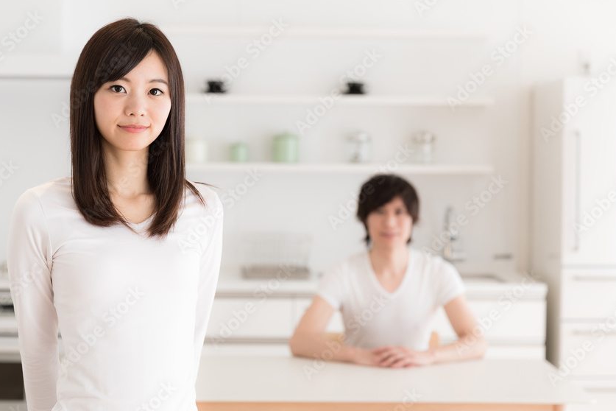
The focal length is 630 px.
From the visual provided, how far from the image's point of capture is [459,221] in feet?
12.1

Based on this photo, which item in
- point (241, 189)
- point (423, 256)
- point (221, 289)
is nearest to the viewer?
point (423, 256)

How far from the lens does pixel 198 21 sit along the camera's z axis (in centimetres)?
357

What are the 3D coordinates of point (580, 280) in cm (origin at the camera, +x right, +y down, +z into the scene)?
(134, 37, 315)

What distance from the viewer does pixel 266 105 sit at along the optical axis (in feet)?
11.8

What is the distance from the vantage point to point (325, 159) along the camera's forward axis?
3.65 metres

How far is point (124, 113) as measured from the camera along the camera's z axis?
1.08m

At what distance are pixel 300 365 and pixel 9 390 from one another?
176 cm

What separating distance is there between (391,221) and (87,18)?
2.29 m

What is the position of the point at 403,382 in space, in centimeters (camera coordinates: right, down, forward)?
(27, 50, 178)

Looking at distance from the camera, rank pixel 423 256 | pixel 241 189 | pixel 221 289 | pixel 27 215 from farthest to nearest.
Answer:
pixel 241 189, pixel 221 289, pixel 423 256, pixel 27 215

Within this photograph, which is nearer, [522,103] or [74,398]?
[74,398]

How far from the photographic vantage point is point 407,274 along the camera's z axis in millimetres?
2222

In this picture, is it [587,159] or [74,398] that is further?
[587,159]

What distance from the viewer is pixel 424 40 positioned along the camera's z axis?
362cm

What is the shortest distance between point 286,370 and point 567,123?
206cm

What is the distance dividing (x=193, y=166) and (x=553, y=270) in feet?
6.41

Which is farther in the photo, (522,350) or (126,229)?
(522,350)

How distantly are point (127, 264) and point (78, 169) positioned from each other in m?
0.19

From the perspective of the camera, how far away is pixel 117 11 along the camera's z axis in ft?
11.6

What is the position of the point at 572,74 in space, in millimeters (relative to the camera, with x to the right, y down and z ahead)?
(1511, -752, 3670)

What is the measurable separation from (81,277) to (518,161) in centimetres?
311

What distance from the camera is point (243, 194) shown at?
361 cm
